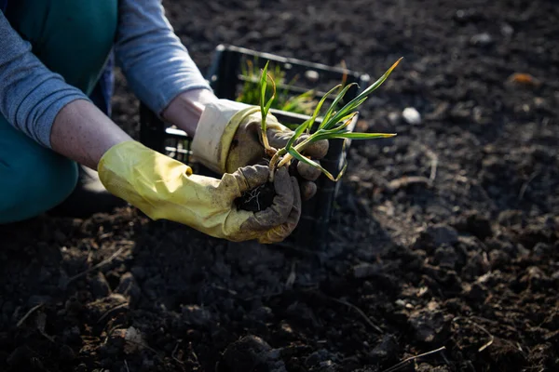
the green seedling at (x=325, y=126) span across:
16.4 cm
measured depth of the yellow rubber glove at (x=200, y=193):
103.6 cm
